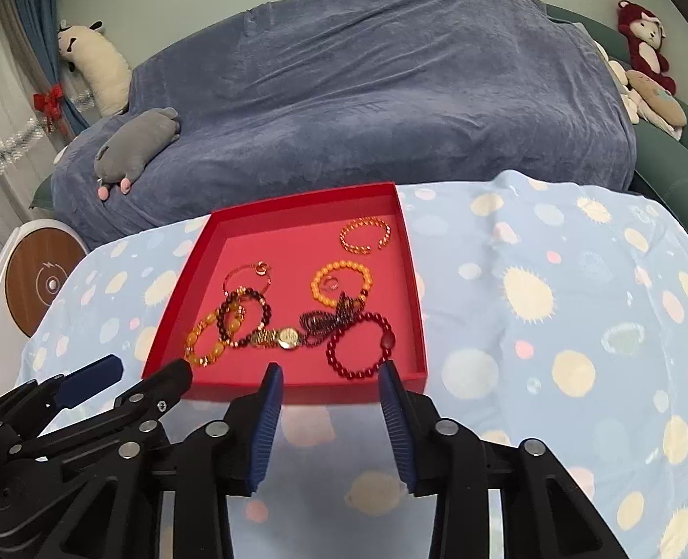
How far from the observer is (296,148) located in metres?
0.784

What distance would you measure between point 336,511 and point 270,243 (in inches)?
12.32

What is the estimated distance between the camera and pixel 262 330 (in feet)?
0.947

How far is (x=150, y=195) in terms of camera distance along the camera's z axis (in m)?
0.857

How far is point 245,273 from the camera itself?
0.353 metres

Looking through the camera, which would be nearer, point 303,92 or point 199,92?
point 303,92

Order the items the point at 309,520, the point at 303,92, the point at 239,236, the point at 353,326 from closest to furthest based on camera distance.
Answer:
the point at 309,520 → the point at 353,326 → the point at 239,236 → the point at 303,92

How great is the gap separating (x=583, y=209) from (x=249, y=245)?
48.5cm

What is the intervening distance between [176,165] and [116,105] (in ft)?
3.116

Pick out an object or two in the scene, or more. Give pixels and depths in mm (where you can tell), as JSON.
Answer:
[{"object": "orange bead bracelet", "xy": [341, 281]}, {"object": "shallow red tray", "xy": [377, 274], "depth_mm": 316}, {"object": "gold chain bracelet", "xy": [365, 235]}, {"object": "amber bracelet", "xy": [205, 342]}, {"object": "dark red bracelet", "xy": [361, 345]}, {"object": "dark bead bracelet", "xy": [246, 318]}]

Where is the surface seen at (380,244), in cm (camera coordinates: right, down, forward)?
(4.1, -3.9, 33.7)

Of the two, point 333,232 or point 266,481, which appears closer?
point 266,481

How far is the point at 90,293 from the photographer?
411 mm

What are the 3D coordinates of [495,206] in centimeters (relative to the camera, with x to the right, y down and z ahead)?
(19.2, -9.4, 34.2)

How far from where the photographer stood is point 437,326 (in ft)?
0.860

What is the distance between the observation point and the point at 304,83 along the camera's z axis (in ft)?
3.182

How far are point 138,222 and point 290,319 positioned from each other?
0.940 metres

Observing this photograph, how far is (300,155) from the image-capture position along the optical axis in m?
0.786
